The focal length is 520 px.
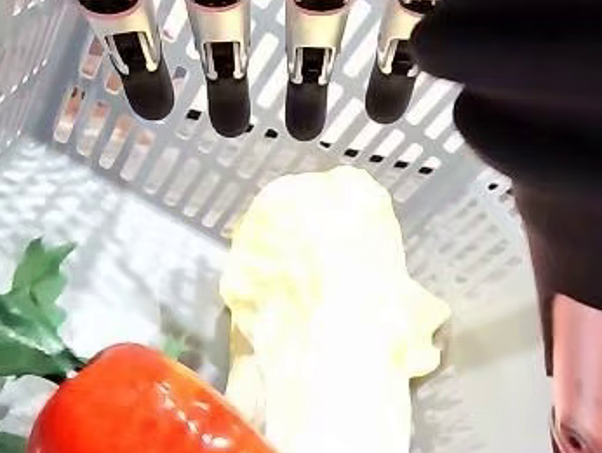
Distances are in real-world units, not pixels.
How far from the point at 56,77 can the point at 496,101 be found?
0.295 meters

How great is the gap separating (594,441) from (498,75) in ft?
0.220

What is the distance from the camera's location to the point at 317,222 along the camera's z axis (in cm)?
25.9

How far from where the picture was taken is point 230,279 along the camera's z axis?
0.261m

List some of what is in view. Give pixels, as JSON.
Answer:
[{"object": "cabbage", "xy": [329, 309]}]

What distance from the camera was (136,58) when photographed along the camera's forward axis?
153 millimetres

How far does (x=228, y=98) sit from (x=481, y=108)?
116 mm

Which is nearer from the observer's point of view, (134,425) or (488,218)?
(134,425)

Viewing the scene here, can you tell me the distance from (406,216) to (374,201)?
83mm

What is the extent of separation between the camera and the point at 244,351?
9.45 inches

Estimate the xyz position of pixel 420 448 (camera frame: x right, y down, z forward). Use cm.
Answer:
(5.9, 10.9, 25.6)

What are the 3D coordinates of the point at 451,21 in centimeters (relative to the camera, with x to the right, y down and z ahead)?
(1.8, -2.4, 6.5)

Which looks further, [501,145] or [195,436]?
[195,436]

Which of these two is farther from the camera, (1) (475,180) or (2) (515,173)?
(1) (475,180)

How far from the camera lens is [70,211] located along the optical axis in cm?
30.4

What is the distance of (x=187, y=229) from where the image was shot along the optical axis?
13.87 inches

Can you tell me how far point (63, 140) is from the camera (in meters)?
0.327

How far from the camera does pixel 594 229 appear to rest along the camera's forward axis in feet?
0.219
